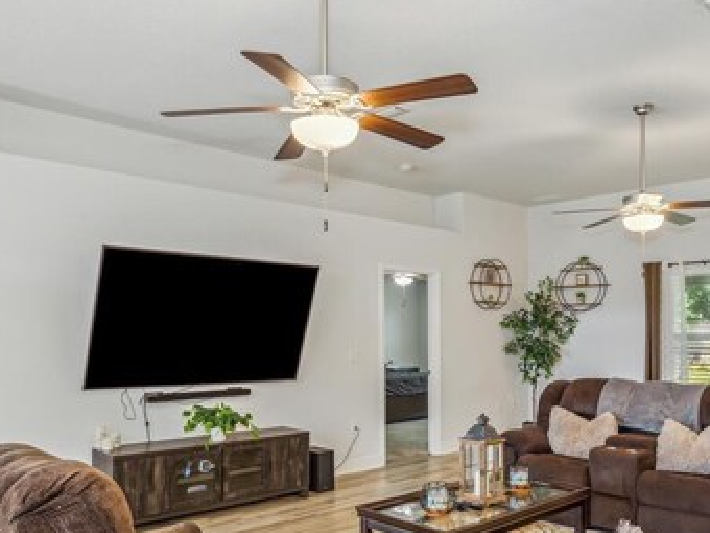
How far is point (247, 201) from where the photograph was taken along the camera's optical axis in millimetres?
5617

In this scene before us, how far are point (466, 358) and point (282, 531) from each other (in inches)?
139

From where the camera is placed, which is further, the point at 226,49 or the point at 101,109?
the point at 101,109

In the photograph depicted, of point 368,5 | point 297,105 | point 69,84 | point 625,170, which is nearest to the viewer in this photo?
point 297,105

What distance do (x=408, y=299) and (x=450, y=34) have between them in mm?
8568

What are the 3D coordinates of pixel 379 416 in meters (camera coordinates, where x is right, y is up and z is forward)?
(0.24, -1.51, 6.40)

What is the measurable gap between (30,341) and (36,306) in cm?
24

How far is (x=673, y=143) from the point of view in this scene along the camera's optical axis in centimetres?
556

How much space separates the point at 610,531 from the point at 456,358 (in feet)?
10.5

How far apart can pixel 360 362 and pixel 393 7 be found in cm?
367

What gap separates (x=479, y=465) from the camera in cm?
328

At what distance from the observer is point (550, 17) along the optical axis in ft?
11.3

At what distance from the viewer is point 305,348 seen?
5903 mm

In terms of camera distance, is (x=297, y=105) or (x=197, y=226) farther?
(x=197, y=226)

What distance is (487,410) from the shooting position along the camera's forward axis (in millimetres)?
7568

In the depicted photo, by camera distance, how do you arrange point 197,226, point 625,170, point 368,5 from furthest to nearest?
point 625,170 > point 197,226 > point 368,5

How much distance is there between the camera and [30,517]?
5.15 feet

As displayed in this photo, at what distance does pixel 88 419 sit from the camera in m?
4.64

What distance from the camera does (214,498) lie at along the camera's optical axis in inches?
188

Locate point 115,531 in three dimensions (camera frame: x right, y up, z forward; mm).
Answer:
(-608, -678, 1628)

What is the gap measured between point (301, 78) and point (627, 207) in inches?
125

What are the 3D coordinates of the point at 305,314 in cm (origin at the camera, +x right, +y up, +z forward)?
(-42, -43, 566)
